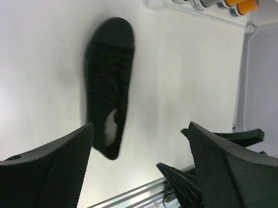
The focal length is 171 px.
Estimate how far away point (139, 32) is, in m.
0.35
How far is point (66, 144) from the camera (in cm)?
9.6
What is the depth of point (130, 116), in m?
0.38
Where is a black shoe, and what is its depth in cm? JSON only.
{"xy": [108, 86], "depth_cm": 29.8}
